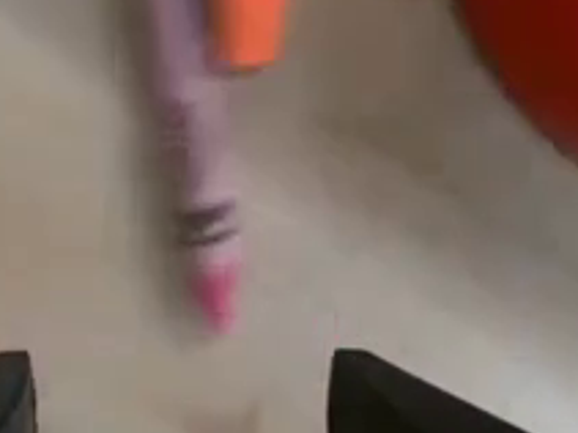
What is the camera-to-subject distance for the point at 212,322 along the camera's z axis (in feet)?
0.52

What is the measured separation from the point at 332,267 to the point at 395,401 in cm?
7.3

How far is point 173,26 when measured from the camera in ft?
0.46

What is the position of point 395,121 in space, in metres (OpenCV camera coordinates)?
(0.017, -0.016, 0.160)

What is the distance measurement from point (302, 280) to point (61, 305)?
4.3 cm

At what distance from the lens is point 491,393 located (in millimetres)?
180

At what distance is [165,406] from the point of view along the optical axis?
161 millimetres

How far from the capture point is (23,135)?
142 millimetres

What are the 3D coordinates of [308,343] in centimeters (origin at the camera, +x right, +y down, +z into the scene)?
(0.3, 2.3, 16.6)

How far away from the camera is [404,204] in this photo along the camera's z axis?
165 millimetres

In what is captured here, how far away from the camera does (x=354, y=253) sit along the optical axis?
164mm

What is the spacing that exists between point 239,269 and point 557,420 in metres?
0.07

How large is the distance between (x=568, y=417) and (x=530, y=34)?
0.08 metres

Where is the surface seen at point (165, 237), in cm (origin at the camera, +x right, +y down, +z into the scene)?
(-2.2, 0.4, 15.3)

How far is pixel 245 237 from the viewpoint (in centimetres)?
15.8

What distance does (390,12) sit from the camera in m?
0.15

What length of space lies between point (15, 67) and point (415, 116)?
2.72 inches

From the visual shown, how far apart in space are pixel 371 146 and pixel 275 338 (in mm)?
38
